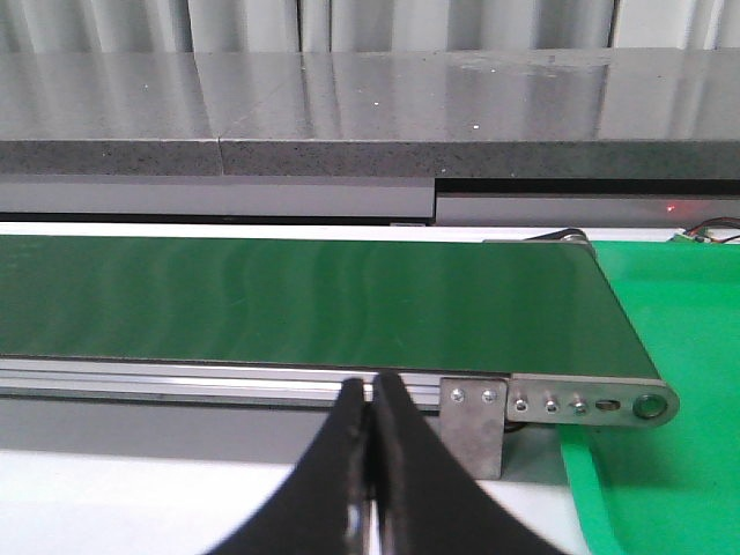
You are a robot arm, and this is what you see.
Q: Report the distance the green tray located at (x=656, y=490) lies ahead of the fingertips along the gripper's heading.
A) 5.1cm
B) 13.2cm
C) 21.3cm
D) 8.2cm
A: B
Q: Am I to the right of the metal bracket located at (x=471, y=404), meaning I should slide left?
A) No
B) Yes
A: A
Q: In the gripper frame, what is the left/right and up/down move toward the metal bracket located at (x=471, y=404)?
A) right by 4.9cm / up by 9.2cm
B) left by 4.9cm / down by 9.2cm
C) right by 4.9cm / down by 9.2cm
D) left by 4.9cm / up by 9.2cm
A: C
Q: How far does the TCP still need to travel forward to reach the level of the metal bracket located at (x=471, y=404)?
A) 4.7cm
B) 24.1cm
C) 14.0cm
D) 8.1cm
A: C
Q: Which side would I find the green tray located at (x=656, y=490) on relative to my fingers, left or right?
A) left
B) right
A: B
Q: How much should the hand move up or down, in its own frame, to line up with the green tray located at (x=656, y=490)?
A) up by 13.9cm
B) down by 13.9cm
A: B
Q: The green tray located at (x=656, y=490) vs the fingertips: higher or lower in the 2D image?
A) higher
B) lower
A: B
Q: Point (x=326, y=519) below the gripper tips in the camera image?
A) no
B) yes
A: B
